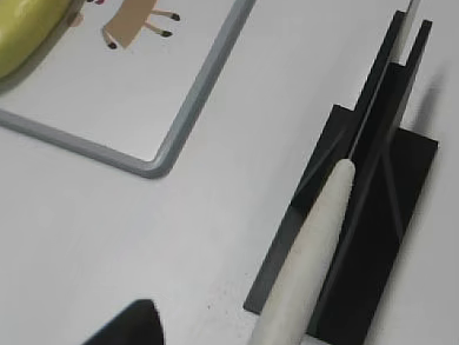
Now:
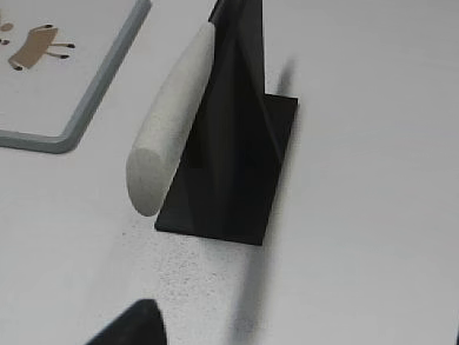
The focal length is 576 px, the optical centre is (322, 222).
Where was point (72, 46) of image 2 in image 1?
[177, 18]
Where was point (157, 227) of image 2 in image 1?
[246, 306]
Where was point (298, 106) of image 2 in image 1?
[437, 152]
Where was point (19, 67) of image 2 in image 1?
[113, 44]
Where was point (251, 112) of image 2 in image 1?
[375, 205]
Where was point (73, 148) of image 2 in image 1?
[166, 173]
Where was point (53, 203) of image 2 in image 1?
[137, 249]
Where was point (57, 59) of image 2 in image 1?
[157, 36]
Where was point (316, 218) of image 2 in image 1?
[427, 327]
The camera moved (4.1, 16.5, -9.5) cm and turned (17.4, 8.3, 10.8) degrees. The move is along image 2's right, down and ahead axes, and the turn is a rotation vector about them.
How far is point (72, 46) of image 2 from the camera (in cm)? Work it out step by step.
In image 1: (177, 18)
Lens distortion: small
With the camera's turn undone = (177, 18) rotated by (-17.4, -8.3, -10.8) degrees = (74, 233)
Shift in y = 233 − 46 = 187 px
Pixels from centre = 233 − 222 = 11 px
Depth = (focal length × move down − pixels from centre × move ahead) / shift = (576 × 16.5 − 11 × (-9.5)) / 187 = (9504 − (-104.5)) / 187 = 9608.5 / 187 = 51.4 cm
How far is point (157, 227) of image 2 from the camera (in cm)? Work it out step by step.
In image 1: (246, 306)
Lens distortion: small
With the camera's turn undone = (246, 306) rotated by (-17.4, -8.3, -10.8) degrees = (184, 528)
Shift in y = 528 − 227 = 301 px
Pixels from centre = 528 − 222 = 306 px
Depth = (focal length × move down − pixels from centre × move ahead) / shift = (576 × 16.5 − 306 × (-9.5)) / 301 = (9504 − (-2907)) / 301 = 12411 / 301 = 41.2 cm
